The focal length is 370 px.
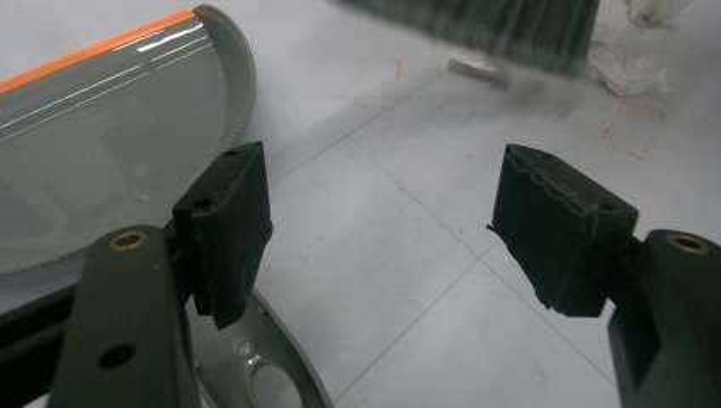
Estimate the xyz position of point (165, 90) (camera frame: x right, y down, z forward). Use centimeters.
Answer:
(-10.8, -6.3, 20.4)

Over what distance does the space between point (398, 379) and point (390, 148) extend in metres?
0.111

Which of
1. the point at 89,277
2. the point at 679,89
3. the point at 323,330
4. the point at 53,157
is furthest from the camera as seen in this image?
the point at 679,89

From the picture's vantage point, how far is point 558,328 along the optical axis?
15.4 centimetres

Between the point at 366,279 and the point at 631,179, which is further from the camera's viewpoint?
the point at 631,179

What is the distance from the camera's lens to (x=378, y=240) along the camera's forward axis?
169mm

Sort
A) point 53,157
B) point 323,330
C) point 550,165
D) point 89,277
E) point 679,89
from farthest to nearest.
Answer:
point 679,89 > point 53,157 > point 323,330 > point 550,165 > point 89,277

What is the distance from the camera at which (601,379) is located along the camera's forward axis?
0.474ft

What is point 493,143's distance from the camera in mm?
201

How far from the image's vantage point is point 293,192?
0.584ft

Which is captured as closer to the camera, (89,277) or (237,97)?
(89,277)

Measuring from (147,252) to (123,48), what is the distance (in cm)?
20.0

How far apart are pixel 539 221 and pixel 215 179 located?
7.8cm

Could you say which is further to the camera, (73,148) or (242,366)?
(73,148)

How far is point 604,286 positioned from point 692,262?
0.056ft

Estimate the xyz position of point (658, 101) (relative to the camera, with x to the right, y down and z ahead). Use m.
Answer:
(0.185, -0.063, 0.225)

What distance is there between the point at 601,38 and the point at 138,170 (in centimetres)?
29.9

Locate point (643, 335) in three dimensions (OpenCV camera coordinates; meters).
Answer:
(0.051, 0.024, 0.065)

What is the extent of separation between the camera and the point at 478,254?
168 millimetres

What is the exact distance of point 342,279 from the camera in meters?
0.158

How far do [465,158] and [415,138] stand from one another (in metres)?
0.028

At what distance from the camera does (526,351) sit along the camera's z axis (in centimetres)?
14.8

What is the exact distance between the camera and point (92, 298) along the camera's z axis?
6.0 centimetres
